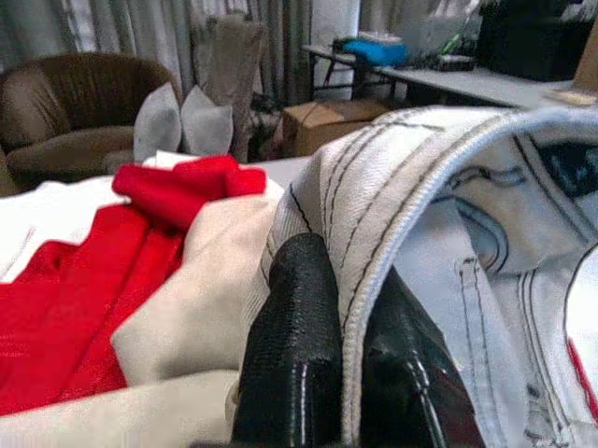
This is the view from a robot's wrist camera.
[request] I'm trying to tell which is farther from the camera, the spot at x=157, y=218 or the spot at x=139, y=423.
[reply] The spot at x=157, y=218
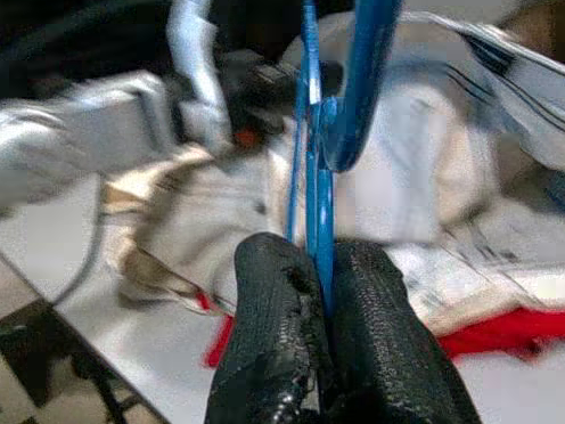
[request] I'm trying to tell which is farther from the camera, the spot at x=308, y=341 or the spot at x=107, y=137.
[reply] The spot at x=107, y=137
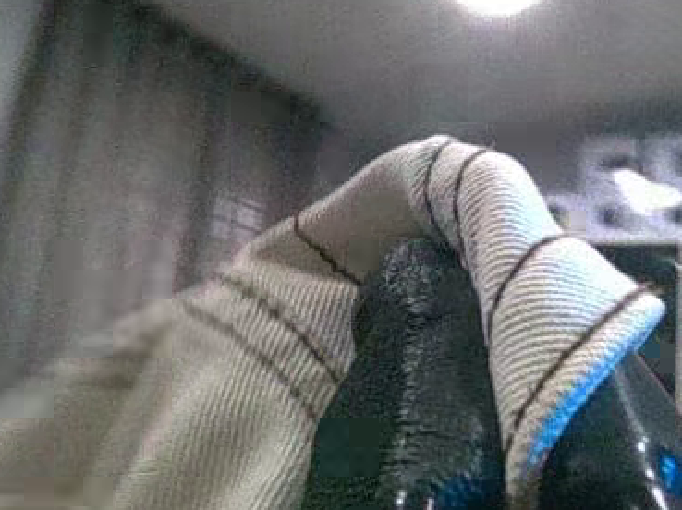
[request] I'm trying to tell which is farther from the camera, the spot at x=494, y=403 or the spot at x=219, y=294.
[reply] The spot at x=219, y=294
